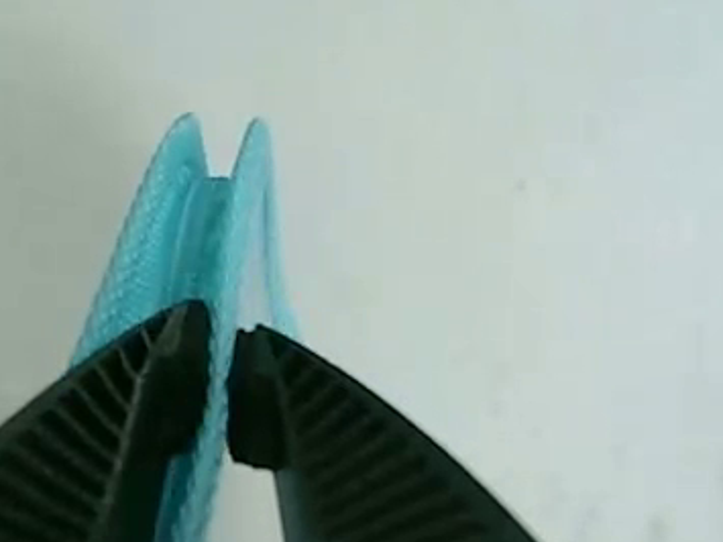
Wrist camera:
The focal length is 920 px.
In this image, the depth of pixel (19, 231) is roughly 0.28 meters.
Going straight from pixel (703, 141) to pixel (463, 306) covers 0.09 meters.
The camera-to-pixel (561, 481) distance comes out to 0.29 meters.
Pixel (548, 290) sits 0.29 meters from the camera.
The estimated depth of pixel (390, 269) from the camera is 0.29 meters.
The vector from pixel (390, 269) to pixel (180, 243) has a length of 0.11 meters.
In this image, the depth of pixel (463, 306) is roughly 0.29 meters.
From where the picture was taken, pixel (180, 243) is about 0.18 meters away.
